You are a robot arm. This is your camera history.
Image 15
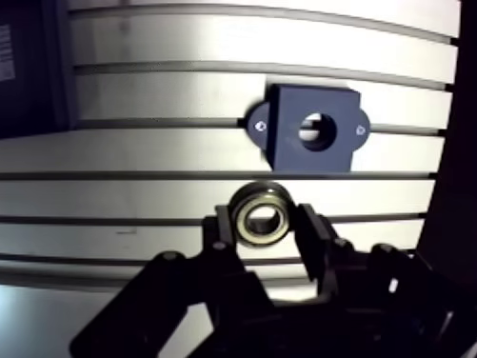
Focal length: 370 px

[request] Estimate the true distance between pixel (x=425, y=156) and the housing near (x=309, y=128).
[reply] Roughly 5.7 in in a straight line.
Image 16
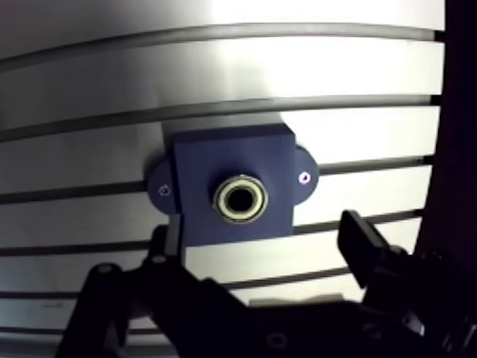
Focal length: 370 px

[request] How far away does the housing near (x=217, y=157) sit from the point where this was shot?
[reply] About 8.7 in.
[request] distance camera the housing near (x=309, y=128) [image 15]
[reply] Close to 13.0 in.
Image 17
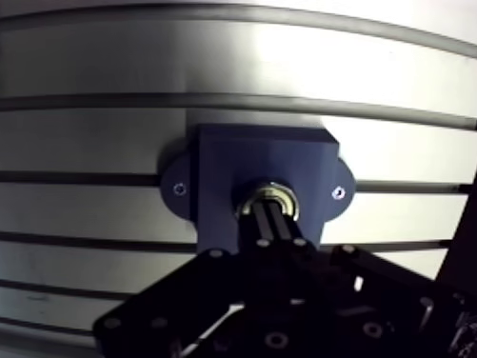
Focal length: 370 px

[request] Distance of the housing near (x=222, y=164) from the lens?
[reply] I'd say 7.4 in.
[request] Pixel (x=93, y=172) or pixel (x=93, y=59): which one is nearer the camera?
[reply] I'd say pixel (x=93, y=59).
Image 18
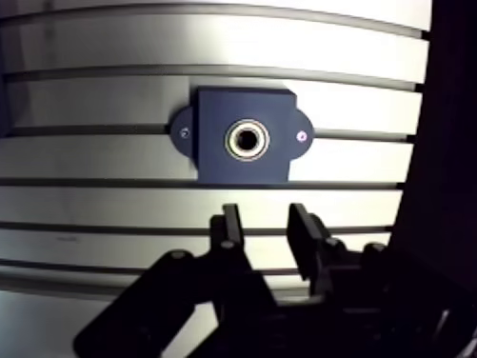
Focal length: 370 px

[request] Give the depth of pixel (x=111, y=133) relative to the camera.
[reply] About 11.6 in from the camera.
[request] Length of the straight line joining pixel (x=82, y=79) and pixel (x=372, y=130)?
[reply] About 10.0 in apart.
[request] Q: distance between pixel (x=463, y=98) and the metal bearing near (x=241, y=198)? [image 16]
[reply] 59.1 in
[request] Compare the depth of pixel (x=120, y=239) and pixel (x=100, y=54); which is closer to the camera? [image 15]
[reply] Pixel (x=100, y=54), it seems.
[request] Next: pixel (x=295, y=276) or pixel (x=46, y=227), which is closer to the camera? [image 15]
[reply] The closer one is pixel (x=46, y=227).
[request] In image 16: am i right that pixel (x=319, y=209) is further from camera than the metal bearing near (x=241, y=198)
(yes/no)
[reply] yes
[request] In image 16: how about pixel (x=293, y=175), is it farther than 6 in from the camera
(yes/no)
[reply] yes
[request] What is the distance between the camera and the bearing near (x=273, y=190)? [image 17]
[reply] Roughly 7.4 in from the viewpoint.
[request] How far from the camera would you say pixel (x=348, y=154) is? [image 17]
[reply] Pixel (x=348, y=154) sits about 8.7 in away.
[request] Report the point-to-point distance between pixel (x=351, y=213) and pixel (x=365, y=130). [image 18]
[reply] 3.3 in
